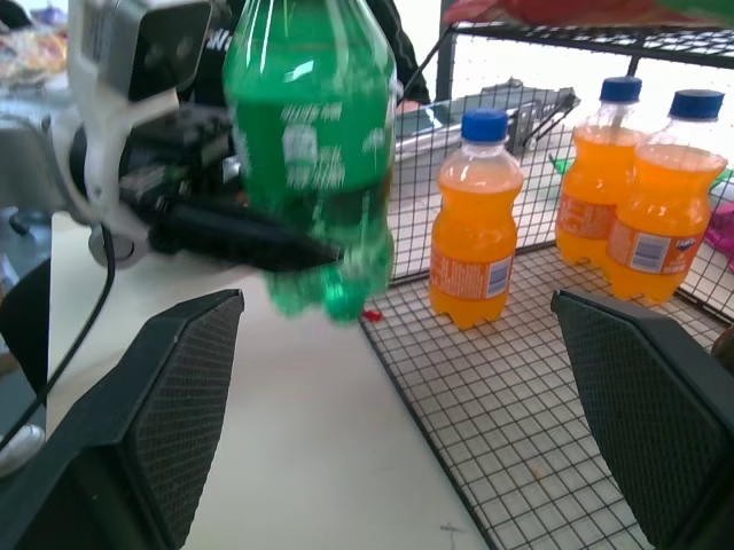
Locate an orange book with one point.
There isn't an orange book in this view.
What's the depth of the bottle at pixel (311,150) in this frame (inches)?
The estimated depth of the bottle at pixel (311,150) from the camera is 6.3 inches.
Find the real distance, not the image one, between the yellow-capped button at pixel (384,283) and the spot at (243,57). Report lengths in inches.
This photo doesn't show any yellow-capped button.
